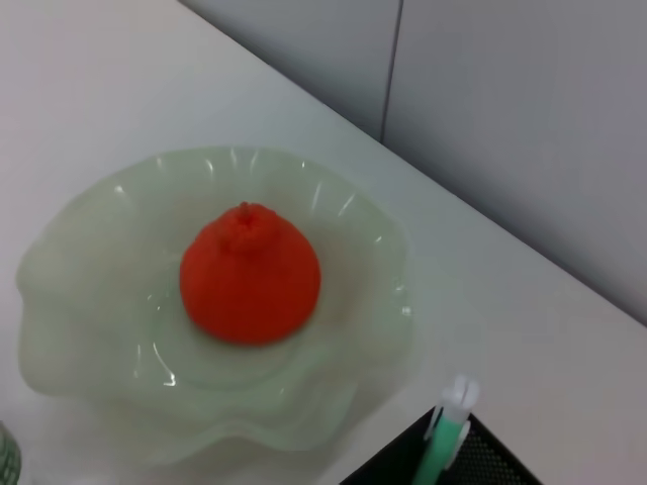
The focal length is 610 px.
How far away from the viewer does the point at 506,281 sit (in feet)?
1.388

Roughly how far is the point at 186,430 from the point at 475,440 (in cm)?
17.3

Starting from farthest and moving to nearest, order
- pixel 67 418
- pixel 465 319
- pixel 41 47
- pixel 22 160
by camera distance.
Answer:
1. pixel 41 47
2. pixel 22 160
3. pixel 465 319
4. pixel 67 418

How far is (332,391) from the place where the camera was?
0.355 meters

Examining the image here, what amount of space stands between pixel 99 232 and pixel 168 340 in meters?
0.078

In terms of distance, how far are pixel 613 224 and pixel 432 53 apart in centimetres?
17.9

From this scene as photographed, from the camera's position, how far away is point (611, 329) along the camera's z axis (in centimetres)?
40.2

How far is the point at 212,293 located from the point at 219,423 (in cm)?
7.3

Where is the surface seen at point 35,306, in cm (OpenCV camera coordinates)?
(-15.7, 3.3, 32.9)

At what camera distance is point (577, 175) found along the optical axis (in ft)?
1.380

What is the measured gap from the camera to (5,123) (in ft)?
1.664

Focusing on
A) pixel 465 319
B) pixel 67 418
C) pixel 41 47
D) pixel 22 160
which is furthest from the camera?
pixel 41 47

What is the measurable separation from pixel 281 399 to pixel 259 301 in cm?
5.8

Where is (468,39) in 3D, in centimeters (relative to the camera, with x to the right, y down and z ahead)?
(9.6, -14.3, 43.0)

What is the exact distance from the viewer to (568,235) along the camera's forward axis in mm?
454

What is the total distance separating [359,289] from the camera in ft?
1.240

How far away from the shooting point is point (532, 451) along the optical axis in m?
0.344

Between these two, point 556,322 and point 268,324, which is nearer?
point 268,324

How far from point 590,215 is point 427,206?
114mm

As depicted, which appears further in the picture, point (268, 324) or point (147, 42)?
point (147, 42)

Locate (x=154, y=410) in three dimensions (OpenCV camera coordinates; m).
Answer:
(-0.099, 0.094, 0.346)

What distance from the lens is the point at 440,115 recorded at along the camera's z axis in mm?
484

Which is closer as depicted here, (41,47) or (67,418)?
(67,418)
